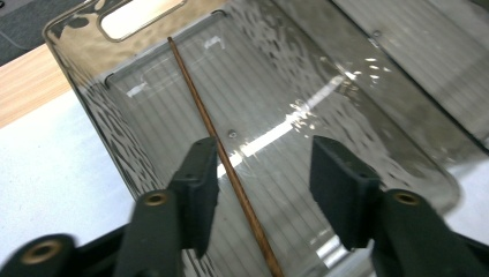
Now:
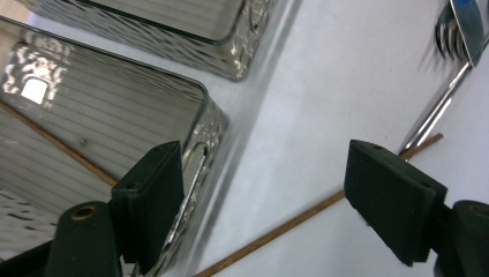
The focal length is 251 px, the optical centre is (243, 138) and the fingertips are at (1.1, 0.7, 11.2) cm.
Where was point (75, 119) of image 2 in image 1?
[235, 107]
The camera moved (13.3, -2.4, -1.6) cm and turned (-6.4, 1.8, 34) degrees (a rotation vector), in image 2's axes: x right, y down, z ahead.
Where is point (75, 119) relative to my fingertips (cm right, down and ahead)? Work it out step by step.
Same point in image 1: (235, 107)
Lens distortion: small
Corrected for the turn = (235, 107) rotated by (6.4, -1.8, -34) degrees = (203, 92)
Shift in x = 203 - 75 = 128 px
Pixels from centre = 203 - 243 = -40 px
Depth = (focal length × move right - pixels from centre × move ahead) / shift = (251 × 13.3 - (-40) × (-1.6)) / 128 = (3338.3 - 64) / 128 = 3274.3 / 128 = 25.6 cm
Right of the camera ≈ -17.3 cm
Down from the camera ≈ -1.9 cm
Offset = (right, down, depth) - fingertips = (-17.3, -1.9, 25.6) - (1.1, 0.7, 11.2) = (-18.4, -2.6, 14.4) cm
Between the fingers? no
